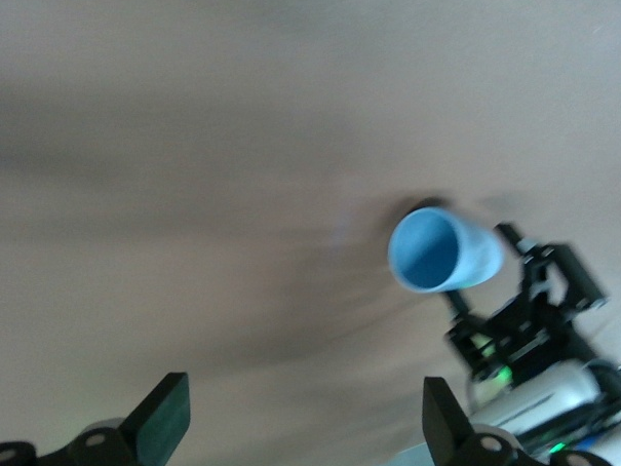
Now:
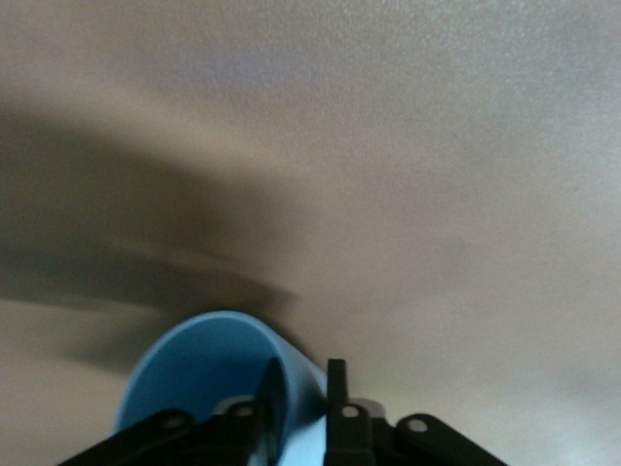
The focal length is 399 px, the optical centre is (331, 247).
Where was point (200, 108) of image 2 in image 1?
[417, 158]
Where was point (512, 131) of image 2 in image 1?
[512, 128]
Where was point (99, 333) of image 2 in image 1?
[372, 256]
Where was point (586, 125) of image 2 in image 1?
[538, 115]
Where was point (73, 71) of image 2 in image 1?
[388, 161]
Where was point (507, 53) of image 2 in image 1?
[504, 107]
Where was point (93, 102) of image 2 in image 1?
[390, 167]
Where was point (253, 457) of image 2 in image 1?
on the gripper
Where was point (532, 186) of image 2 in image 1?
[524, 142]
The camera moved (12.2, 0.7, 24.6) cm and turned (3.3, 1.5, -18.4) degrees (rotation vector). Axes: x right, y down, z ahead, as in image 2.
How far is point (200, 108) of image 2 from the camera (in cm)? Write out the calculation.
In image 1: (417, 158)
Lens distortion: small
Without the rotation = (417, 158) rotated by (-3.3, -1.5, 18.4) degrees = (425, 211)
Disparity in x = 425 − 200 = 225 px
Pixels from centre = 425 − 331 = 94 px
Depth = (focal length × move right − pixels from centre × move ahead) / disparity = (399 × 12.2 − 94 × 24.6) / 225 = (4867.8 − 2312.4) / 225 = 2555.4 / 225 = 11.4 cm
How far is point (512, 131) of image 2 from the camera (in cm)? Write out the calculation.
In image 1: (512, 128)
Lens distortion: small
Without the rotation = (512, 128) rotated by (-3.3, -1.5, 18.4) degrees = (522, 213)
Disparity in y = 213 − 131 = 82 px
Pixels from centre = 213 − 247 = -34 px
Depth = (focal length × move down − pixels from centre × move ahead) / disparity = (399 × 0.7 − (-34) × 24.6) / 82 = (279.3 − (-836.4)) / 82 = 1115.7 / 82 = 13.6 cm
